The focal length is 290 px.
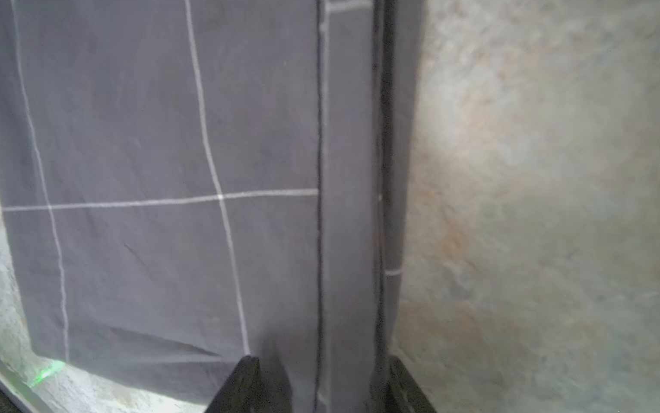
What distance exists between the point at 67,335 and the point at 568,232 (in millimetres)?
211

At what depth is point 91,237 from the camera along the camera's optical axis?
11.8 centimetres

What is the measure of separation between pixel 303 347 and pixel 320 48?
85 millimetres

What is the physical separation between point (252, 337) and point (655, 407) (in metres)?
0.115

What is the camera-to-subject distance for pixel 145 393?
148mm

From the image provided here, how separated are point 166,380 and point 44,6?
145 mm

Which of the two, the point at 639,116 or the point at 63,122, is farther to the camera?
the point at 63,122

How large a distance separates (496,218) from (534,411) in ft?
0.179

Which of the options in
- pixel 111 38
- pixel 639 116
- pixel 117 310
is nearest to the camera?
pixel 639 116

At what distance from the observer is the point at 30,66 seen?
0.368 feet

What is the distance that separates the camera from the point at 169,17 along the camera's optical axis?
8.9cm

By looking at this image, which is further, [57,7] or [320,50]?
[57,7]

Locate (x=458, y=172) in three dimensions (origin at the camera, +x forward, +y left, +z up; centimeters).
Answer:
(8.4, -3.6, 0.9)

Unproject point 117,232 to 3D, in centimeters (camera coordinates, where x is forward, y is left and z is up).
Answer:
(11.2, 8.4, -0.9)

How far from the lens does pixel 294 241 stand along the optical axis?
0.303ft

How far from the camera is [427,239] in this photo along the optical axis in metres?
0.089

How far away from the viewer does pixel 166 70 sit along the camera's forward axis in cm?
9.3

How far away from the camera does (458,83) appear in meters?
0.080

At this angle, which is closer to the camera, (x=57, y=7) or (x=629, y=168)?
(x=629, y=168)

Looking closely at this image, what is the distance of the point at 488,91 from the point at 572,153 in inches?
0.99

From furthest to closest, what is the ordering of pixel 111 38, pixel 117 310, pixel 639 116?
pixel 117 310 > pixel 111 38 > pixel 639 116

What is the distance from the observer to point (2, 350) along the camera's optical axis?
197 millimetres

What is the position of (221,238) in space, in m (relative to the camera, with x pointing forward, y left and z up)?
(0.099, 0.037, -0.010)
